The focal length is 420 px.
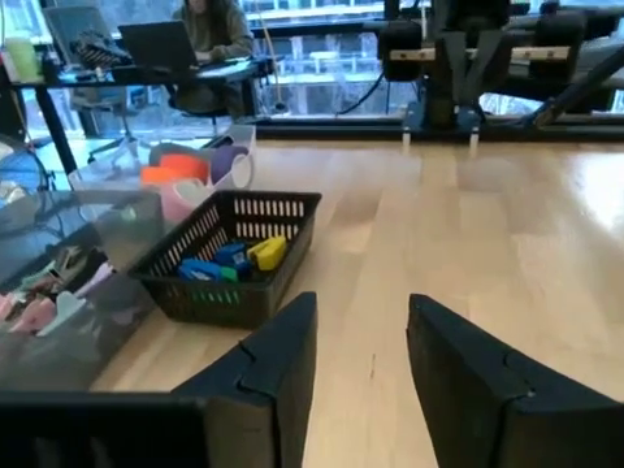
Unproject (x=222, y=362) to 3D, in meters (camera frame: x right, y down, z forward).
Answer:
(-0.014, 0.021, 0.068)

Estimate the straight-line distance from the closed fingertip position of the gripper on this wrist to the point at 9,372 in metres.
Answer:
0.220

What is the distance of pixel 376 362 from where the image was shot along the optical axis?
28.9cm

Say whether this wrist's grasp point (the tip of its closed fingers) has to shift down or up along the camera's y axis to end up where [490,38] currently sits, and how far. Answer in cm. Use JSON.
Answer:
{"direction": "up", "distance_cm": 20.6}

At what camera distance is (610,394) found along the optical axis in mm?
250

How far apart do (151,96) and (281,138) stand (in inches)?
118.64

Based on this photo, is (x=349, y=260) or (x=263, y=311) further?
(x=349, y=260)

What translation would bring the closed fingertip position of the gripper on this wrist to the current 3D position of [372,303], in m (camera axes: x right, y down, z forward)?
(0.037, 0.037, 0.236)

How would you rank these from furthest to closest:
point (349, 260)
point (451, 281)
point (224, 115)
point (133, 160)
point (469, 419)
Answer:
point (224, 115)
point (133, 160)
point (349, 260)
point (451, 281)
point (469, 419)

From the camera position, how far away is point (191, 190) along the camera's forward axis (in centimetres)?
46.4

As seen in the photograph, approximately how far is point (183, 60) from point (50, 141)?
1.868m

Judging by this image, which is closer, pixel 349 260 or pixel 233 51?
pixel 349 260

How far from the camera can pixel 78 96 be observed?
323.4cm

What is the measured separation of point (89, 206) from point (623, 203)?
563 mm

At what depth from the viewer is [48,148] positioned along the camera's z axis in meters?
3.255

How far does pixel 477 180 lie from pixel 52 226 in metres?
0.490

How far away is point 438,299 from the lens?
0.343 metres

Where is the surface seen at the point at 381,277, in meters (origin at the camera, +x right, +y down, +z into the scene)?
(0.062, 0.039, 0.375)

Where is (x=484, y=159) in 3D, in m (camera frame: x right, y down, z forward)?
(0.255, -0.110, 0.616)

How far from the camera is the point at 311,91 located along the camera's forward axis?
340.4 centimetres

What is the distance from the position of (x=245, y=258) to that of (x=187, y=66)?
2.053 metres

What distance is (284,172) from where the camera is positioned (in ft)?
2.062

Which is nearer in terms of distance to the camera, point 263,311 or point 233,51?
point 263,311

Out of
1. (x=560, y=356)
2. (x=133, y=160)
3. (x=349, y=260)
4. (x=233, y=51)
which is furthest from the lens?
(x=233, y=51)

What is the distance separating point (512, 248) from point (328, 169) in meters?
0.303

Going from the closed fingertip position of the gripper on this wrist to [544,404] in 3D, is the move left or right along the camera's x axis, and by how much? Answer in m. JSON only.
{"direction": "right", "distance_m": 0.018}

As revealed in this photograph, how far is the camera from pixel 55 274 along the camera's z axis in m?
0.345
